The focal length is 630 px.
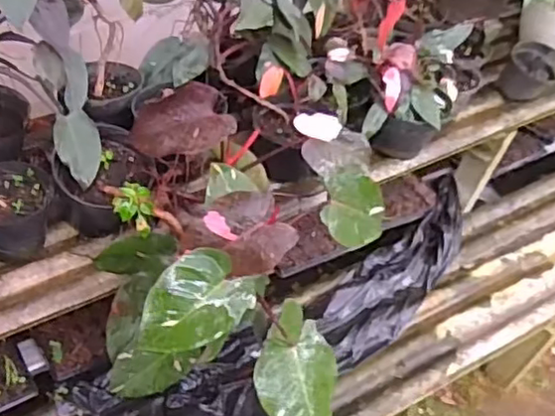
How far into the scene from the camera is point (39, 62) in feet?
3.404

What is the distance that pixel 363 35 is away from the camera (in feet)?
5.447

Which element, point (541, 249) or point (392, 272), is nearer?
point (392, 272)

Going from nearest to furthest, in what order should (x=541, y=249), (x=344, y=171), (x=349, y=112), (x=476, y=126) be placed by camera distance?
(x=344, y=171), (x=349, y=112), (x=476, y=126), (x=541, y=249)

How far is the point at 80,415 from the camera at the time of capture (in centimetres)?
119.5

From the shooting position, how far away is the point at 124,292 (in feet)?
3.586

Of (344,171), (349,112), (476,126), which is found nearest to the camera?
(344,171)

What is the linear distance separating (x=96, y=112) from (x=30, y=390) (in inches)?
22.98

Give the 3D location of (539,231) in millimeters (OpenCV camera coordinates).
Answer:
(674, 73, 1953)

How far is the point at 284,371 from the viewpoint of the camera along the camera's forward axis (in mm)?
972

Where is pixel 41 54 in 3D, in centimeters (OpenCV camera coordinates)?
(-41.1, -27.0, 104.0)

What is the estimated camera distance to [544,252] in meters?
1.883

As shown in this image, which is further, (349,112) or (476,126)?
(476,126)

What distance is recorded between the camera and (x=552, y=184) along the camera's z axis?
221.0cm

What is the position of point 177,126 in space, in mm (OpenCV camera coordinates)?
(-169, -132, 1020)

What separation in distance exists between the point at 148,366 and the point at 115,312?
11.6cm

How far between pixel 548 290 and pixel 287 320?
82.0 centimetres

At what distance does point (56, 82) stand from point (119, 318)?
0.441 metres

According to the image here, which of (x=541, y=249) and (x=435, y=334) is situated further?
(x=541, y=249)

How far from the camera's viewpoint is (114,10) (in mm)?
1302

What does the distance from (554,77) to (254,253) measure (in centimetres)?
116.3

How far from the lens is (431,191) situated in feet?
6.213

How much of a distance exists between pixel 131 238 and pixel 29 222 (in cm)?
20.0
